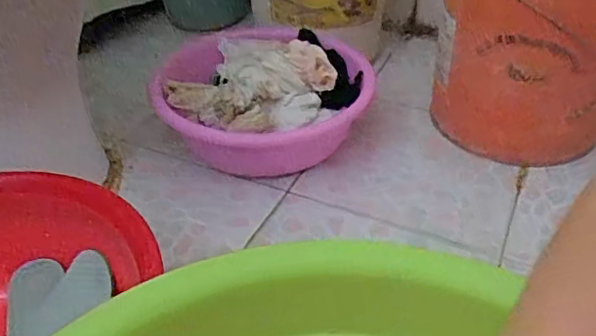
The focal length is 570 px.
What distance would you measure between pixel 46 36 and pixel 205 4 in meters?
0.453

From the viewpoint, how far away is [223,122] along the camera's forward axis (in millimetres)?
749

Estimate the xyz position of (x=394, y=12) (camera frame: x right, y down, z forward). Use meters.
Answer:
(0.205, -0.332, 1.206)

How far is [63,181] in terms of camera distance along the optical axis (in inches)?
23.17

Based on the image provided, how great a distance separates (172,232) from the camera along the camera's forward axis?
72.1cm

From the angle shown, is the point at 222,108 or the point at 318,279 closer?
the point at 318,279

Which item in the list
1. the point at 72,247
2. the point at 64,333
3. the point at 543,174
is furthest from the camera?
the point at 543,174

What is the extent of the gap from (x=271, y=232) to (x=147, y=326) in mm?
374

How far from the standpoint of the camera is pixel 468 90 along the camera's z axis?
0.840m

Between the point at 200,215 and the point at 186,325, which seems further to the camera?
the point at 200,215

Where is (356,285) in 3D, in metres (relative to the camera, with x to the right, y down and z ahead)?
(0.044, 0.089, 0.428)

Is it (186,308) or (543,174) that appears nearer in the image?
(186,308)

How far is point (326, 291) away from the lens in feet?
1.405

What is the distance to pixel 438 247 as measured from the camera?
2.424 feet

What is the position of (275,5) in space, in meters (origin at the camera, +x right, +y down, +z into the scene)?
(-0.038, -0.267, 0.928)

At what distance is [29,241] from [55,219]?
41 mm

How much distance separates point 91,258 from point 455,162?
545mm

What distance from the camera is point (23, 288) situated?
60.2 cm

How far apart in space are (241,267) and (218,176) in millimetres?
411

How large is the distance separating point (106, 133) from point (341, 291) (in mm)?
544

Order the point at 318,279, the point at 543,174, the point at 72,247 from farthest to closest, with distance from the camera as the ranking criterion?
the point at 543,174
the point at 72,247
the point at 318,279

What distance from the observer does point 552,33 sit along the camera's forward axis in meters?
0.721

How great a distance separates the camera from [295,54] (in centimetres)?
83.9
